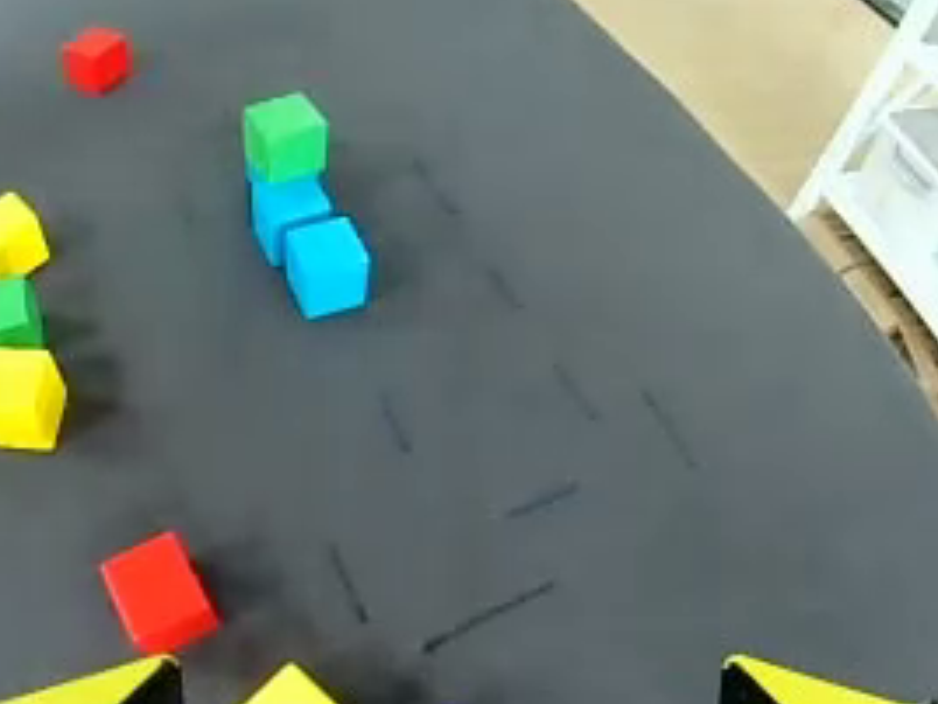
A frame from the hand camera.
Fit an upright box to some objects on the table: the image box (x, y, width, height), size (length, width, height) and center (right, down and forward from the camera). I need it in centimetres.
1. red cube: [102, 532, 115, 123]; [3.5, 3.1, 2.9]; [-10.7, 8.7, 23.3] cm

